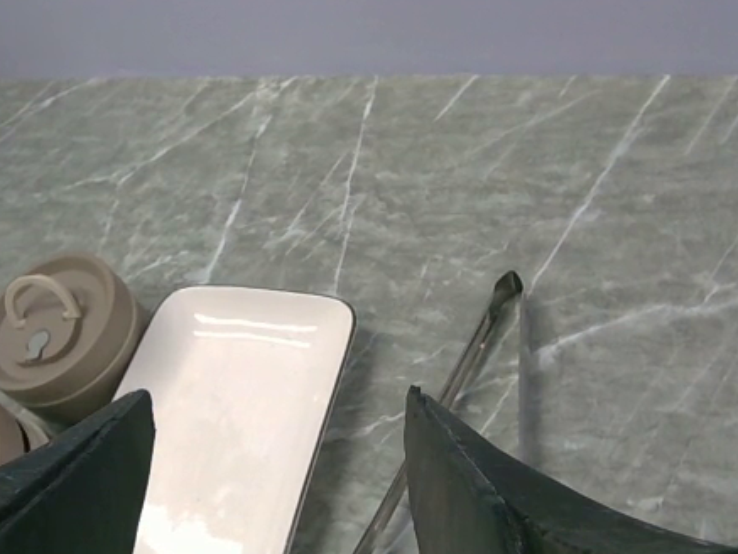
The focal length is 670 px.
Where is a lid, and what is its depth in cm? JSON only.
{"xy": [58, 325], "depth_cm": 46.1}
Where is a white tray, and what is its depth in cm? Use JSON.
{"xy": [238, 363], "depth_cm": 45.8}
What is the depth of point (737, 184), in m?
0.44
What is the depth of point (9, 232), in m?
0.65
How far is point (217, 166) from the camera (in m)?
0.61
